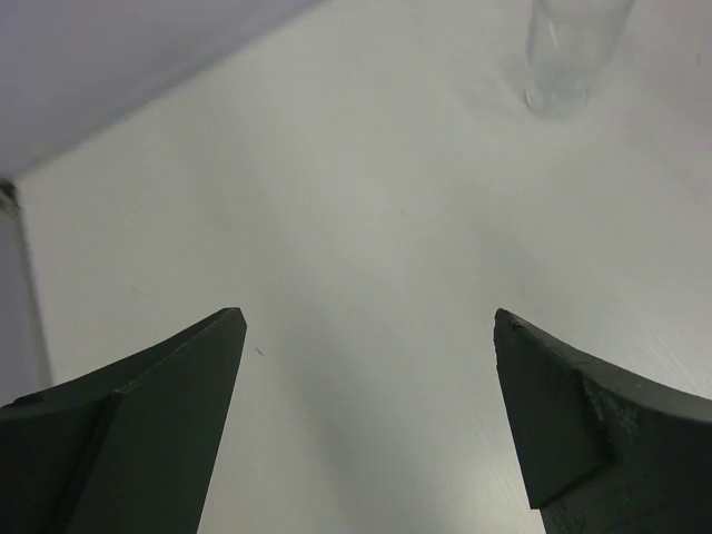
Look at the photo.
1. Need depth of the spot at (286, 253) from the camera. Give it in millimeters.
417 mm
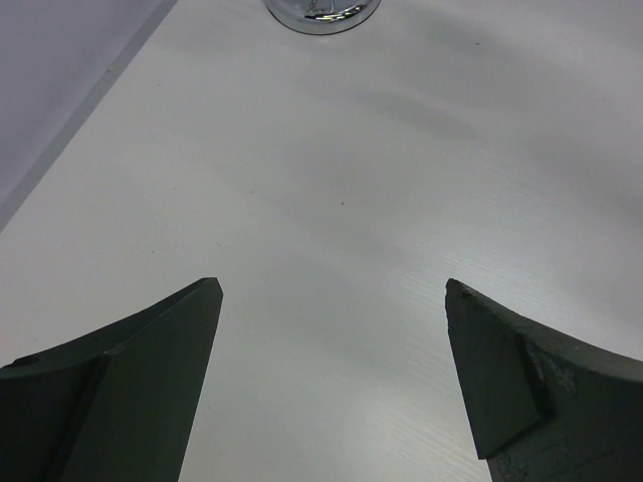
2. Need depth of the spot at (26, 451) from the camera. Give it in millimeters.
61 mm
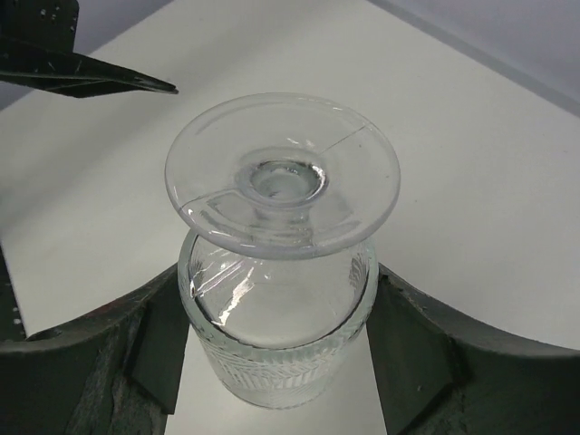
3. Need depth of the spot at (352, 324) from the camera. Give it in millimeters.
117 mm
